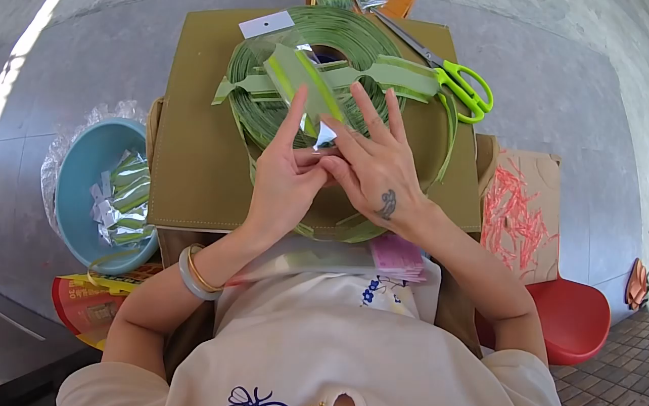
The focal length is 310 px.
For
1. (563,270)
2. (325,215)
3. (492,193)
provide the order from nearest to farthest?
(325,215) → (492,193) → (563,270)

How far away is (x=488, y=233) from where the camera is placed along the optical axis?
59.9 centimetres

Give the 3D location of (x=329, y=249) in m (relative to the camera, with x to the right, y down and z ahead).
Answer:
(0.006, 0.060, 0.403)

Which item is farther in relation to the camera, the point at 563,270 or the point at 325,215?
the point at 563,270

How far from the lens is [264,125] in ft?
1.111

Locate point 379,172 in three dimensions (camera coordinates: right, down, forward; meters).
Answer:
(0.050, -0.027, 0.277)

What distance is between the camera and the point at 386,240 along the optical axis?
408mm

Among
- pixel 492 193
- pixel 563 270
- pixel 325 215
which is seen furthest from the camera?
pixel 563 270

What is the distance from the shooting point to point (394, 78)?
0.349m

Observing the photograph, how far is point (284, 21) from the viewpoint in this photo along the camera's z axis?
0.356m

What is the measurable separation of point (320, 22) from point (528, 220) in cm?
61.4

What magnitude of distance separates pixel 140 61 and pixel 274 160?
1046mm

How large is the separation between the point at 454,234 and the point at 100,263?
2.279ft

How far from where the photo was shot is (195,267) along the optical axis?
28.6 cm

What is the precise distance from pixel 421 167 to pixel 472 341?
25.1 centimetres

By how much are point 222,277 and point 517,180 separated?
0.641 m

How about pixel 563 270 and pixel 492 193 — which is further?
pixel 563 270

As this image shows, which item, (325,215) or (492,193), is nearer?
(325,215)

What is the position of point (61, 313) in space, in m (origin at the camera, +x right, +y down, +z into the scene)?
(-0.576, 0.261, 0.470)

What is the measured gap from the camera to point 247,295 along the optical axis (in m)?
0.358

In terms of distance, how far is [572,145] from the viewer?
1.004m

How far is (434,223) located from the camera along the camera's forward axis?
303mm

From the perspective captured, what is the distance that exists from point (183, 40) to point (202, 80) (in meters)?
0.094
